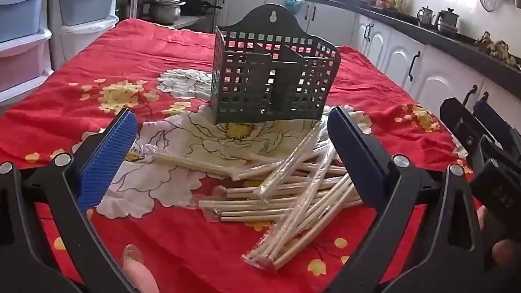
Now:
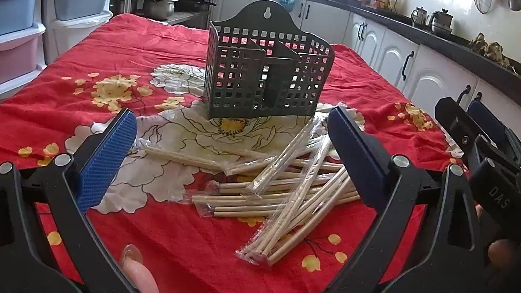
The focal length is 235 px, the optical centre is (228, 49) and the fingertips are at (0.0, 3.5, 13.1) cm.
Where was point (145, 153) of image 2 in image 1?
[153, 159]
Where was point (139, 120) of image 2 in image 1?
[146, 125]
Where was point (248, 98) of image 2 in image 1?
[255, 102]
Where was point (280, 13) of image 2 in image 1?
[285, 17]
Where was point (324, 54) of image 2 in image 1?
[330, 57]
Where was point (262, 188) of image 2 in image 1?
[269, 192]
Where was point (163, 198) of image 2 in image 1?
[170, 203]
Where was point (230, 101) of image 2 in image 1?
[237, 105]
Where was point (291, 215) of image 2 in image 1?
[298, 219]
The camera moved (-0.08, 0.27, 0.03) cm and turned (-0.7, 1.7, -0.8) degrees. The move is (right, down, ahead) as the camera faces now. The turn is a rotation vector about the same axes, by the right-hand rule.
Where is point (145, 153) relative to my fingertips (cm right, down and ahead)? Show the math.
Same point in image 1: (153, 159)
Lens distortion: too large to triangulate
Depth by eye ≈ 22.2 cm
Right of the camera ≈ -8.8 cm
Down from the camera ≈ 11.2 cm
Offset = (right, down, depth) - fingertips = (-8.8, 11.2, 22.2) - (0.0, 3.5, 13.1) = (-8.8, 7.7, 9.1) cm
Between the fingers? no
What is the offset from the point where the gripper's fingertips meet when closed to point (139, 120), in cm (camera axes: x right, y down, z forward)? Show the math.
Same point in image 1: (146, 125)
Lens distortion: small
Without the rotation = (146, 125) rotated by (0.7, -1.7, 0.8) degrees = (137, 121)
Parallax in x = 137 - 139 = -2 px, too small to triangulate
Depth by eye ≈ 25.6 cm
Right of the camera ≈ -10.6 cm
Down from the camera ≈ 8.5 cm
Offset = (right, down, depth) - fingertips = (-10.6, 8.5, 25.6) - (0.0, 3.5, 13.1) = (-10.6, 5.0, 12.5) cm
Between the fingers? no
